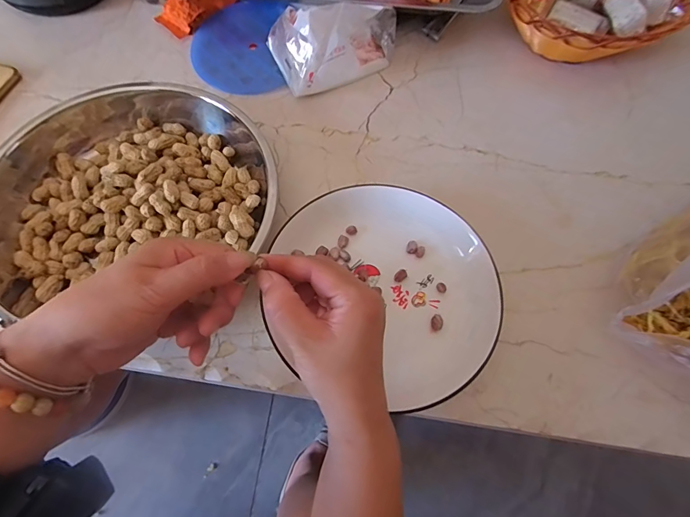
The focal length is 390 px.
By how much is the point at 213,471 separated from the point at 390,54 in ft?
2.502

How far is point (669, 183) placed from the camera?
44.7 cm

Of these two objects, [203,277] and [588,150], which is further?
[588,150]

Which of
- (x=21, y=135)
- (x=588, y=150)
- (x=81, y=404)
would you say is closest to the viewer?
(x=81, y=404)

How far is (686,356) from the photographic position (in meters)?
0.295

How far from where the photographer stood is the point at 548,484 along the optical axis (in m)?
0.773

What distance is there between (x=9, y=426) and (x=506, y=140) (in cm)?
50.3

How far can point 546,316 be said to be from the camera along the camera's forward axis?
374 mm

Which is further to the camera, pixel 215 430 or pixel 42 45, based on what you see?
pixel 215 430

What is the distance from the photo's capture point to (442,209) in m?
0.378

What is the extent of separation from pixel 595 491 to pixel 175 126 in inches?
37.78

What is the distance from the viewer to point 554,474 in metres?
0.780

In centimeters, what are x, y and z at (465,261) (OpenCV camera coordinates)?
(11.0, 0.3, 36.4)

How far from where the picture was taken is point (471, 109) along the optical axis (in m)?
0.480

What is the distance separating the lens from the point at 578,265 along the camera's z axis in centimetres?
39.9

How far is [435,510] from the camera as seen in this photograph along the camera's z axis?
28.79 inches

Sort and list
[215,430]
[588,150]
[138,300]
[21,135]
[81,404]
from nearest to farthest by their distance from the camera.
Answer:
[138,300], [81,404], [21,135], [588,150], [215,430]

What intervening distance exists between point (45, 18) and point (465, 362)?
26.72 inches

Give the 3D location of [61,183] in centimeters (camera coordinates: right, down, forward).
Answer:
(-28.9, -7.6, 39.0)

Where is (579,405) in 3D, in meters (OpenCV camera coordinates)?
(0.200, 0.126, 0.344)

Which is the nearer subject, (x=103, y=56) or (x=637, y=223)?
(x=637, y=223)

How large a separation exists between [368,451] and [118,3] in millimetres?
648

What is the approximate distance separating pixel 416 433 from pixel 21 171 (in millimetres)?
728
